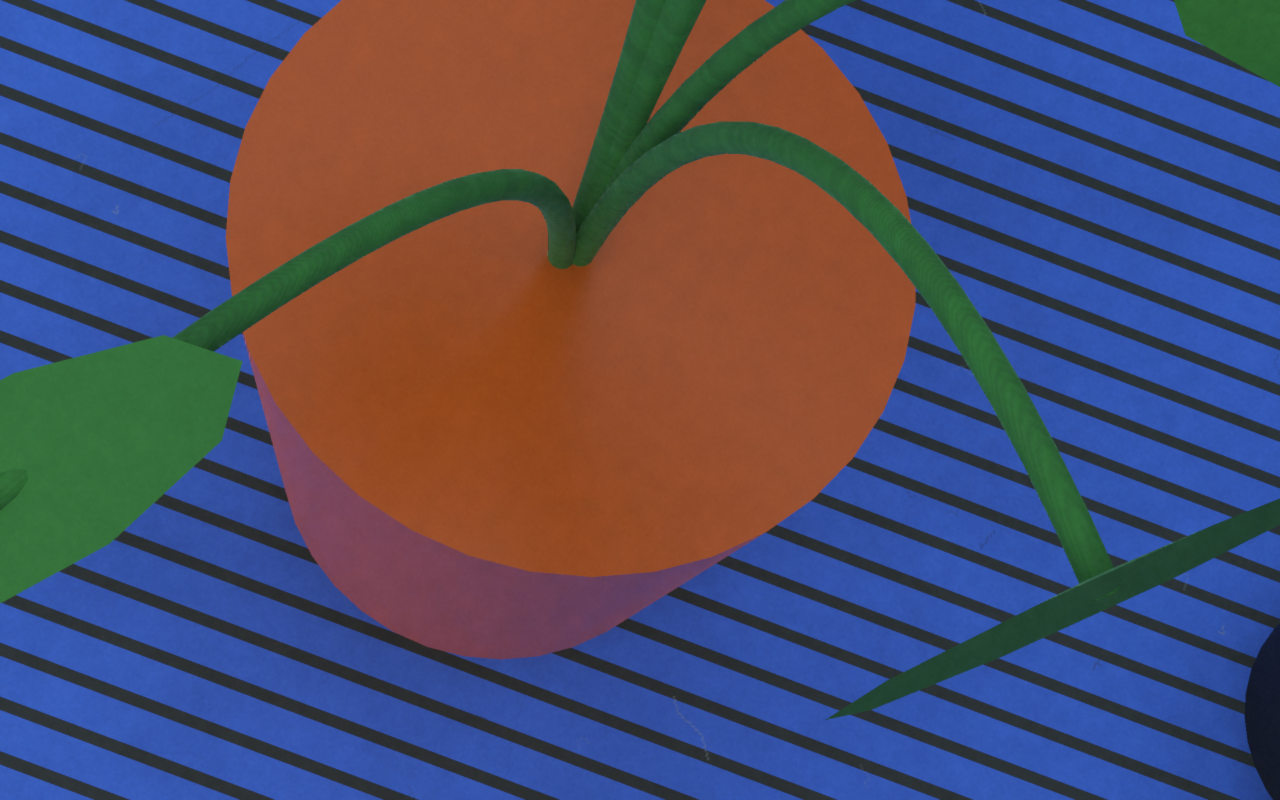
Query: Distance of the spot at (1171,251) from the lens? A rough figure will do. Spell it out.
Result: six hundred fifty millimetres
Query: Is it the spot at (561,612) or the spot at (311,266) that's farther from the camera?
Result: the spot at (561,612)
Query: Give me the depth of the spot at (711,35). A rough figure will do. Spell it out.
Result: five hundred forty-nine millimetres
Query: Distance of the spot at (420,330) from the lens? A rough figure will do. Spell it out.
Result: five hundred twenty-five millimetres
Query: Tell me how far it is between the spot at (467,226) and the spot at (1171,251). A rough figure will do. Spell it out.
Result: one hundred sixty-five millimetres
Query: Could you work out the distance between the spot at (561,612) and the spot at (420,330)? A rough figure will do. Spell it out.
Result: fifty-two millimetres
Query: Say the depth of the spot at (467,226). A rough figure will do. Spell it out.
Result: five hundred thirty-two millimetres
